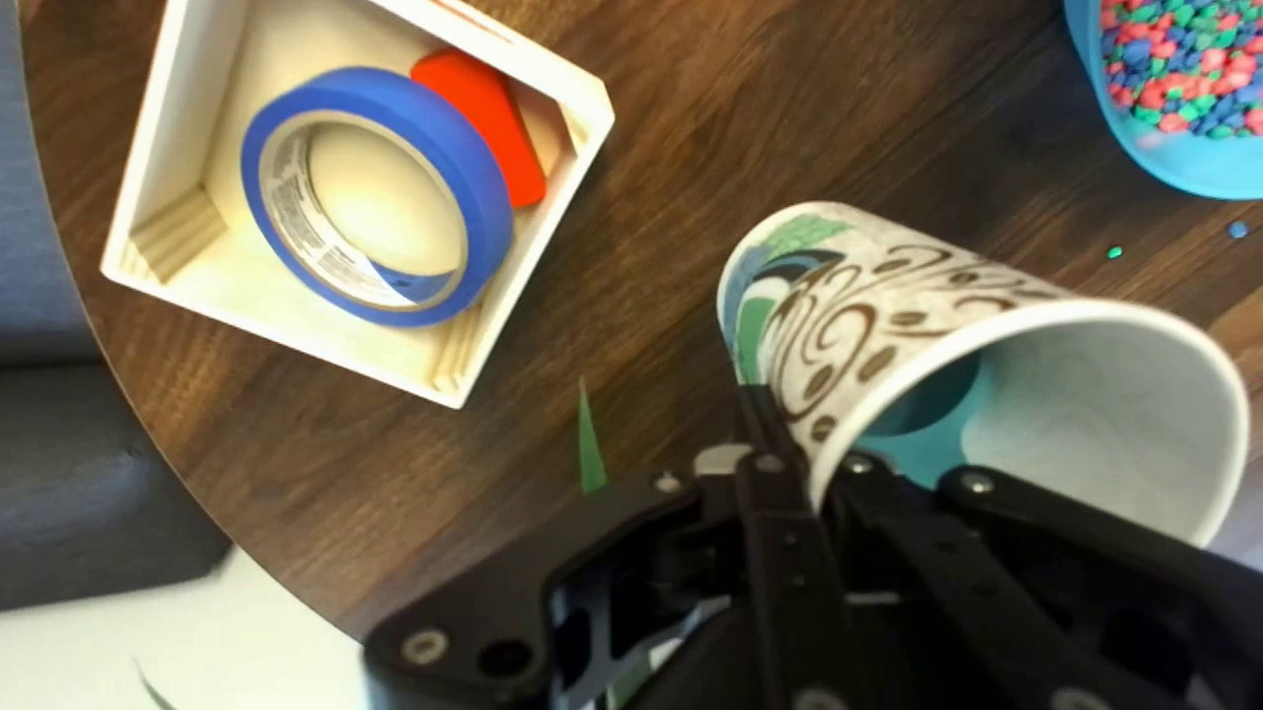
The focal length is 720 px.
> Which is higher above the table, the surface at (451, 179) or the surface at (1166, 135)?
The surface at (451, 179).
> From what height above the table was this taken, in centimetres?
30.8 centimetres.
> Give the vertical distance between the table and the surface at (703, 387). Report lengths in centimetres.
0.0 centimetres.
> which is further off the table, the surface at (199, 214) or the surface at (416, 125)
The surface at (416, 125).
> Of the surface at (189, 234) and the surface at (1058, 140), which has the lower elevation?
The surface at (1058, 140).
